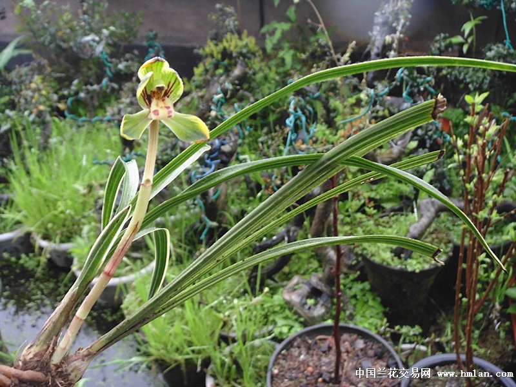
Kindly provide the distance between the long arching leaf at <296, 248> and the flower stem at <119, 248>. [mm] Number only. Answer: 85
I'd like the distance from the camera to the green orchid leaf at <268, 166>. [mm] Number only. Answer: 294
